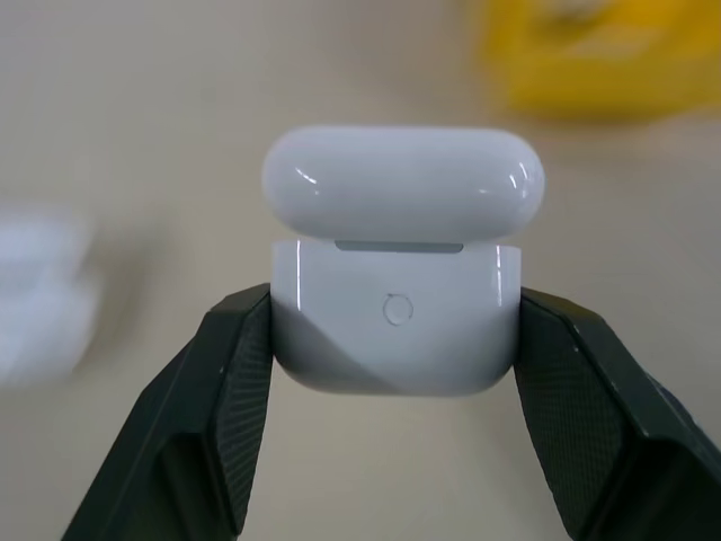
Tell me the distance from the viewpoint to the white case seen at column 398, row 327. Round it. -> approximately 0.09 meters
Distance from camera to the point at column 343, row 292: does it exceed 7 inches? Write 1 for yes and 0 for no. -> 0
